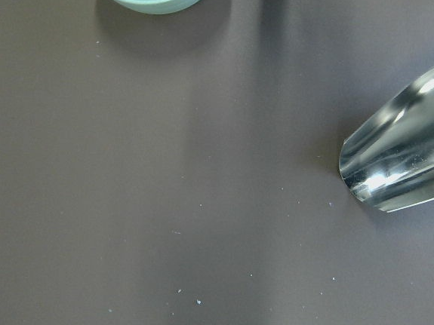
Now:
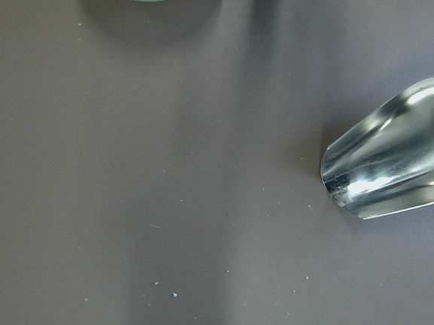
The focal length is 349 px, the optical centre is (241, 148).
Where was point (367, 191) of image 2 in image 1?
[387, 185]
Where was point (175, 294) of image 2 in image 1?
[199, 301]
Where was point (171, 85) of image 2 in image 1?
[186, 93]
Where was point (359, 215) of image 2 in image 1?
[382, 208]
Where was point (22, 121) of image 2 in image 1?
[45, 136]
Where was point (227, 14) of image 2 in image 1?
[236, 22]
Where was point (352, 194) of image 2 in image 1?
[371, 188]
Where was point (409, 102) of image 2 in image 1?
[423, 91]
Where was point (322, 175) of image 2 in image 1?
[341, 171]
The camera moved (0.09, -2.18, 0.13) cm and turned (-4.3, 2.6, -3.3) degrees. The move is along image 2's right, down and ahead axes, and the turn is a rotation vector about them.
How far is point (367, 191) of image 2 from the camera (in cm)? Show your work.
In image 1: (387, 185)
Lens distortion: small
Corrected for the turn = (387, 185) rotated by (4.3, -2.6, 3.3) degrees = (366, 166)
Shift in y = 166 - 191 = -25 px
Pixels from centre = 166 - 148 = 18 px
Depth = (focal length · move down - pixels from centre · move ahead) / shift = (349 · (-2.18) - 18 · 0.13) / (-25) = (-760.82 - 2.34) / (-25) = -763.16 / (-25) = 30.5 cm
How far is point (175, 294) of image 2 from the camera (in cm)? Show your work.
In image 1: (199, 301)
Lens distortion: small
Corrected for the turn = (199, 301) rotated by (4.3, -2.6, 3.3) degrees = (176, 269)
Shift in y = 269 - 294 = -25 px
Pixels from centre = 269 - 148 = 121 px
Depth = (focal length · move down - pixels from centre · move ahead) / shift = (349 · (-2.18) - 121 · 0.13) / (-25) = (-760.82 - 15.73) / (-25) = -776.55 / (-25) = 31.1 cm
